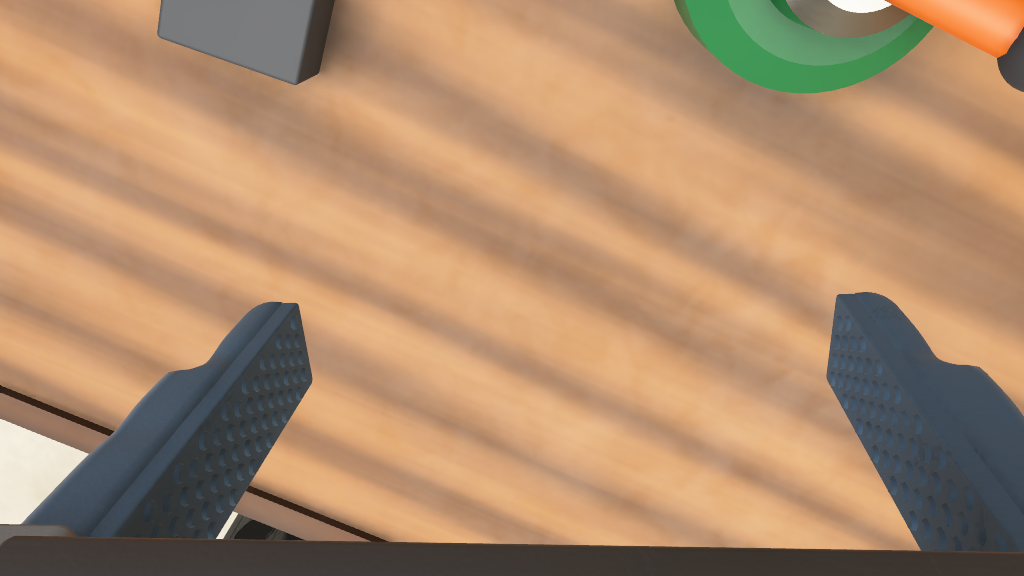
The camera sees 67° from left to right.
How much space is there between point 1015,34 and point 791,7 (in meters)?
0.061

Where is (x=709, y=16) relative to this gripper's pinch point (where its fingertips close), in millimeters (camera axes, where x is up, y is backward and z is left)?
(106, -105, -59)

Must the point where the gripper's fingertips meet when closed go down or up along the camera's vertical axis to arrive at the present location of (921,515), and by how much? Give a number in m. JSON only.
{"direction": "down", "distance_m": 0.023}

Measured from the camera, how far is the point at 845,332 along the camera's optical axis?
148 millimetres

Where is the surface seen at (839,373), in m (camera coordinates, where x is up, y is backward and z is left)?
(-0.017, -0.151, -0.064)

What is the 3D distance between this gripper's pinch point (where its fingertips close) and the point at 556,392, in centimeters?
24.1

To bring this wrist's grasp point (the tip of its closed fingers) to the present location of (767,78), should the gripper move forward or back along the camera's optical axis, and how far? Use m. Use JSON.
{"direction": "forward", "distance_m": 0.114}

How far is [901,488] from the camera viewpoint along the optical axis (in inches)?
4.75

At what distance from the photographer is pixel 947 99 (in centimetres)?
32.4

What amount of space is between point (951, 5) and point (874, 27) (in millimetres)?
22

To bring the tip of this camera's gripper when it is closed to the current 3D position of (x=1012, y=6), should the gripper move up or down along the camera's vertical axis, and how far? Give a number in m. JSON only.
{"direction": "up", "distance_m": 0.089}

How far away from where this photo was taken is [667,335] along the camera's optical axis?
0.381m

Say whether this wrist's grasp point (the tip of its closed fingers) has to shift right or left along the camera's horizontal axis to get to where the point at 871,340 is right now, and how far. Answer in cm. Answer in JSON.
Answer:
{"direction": "right", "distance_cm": 5.3}

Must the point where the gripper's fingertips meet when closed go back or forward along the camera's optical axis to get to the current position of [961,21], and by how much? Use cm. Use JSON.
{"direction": "forward", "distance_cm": 5.5}

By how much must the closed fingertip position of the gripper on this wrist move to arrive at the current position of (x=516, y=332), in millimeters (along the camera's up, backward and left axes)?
(-12, -224, 8)

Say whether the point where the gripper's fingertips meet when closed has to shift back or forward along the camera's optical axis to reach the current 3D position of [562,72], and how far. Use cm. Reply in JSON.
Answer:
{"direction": "forward", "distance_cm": 17.0}

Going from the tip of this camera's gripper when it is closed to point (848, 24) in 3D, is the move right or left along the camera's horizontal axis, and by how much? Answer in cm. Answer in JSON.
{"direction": "right", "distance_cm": 9.1}

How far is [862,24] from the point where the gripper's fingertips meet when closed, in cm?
14.7

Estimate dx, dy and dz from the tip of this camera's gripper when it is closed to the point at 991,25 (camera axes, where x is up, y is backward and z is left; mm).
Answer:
(85, -53, -125)
